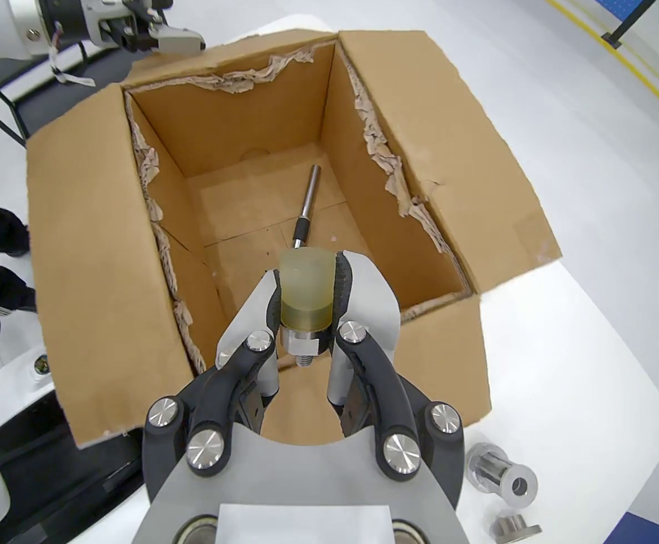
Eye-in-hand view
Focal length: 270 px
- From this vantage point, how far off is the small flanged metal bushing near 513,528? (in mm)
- 302 mm
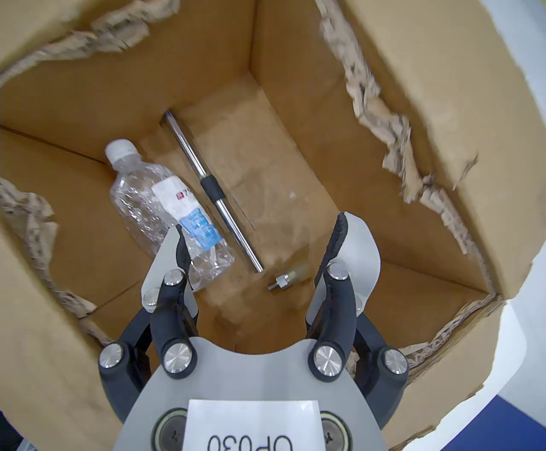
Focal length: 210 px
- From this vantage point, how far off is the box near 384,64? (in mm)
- 115 mm
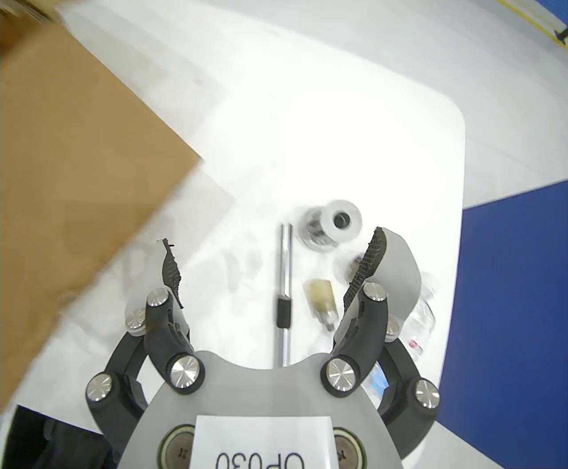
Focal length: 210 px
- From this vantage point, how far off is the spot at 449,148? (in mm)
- 335 mm
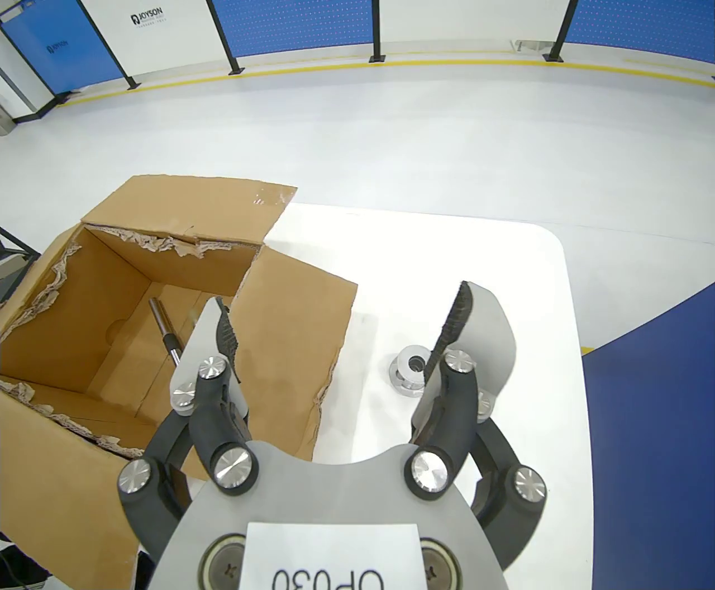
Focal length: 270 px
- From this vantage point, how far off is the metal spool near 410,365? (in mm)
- 322 mm
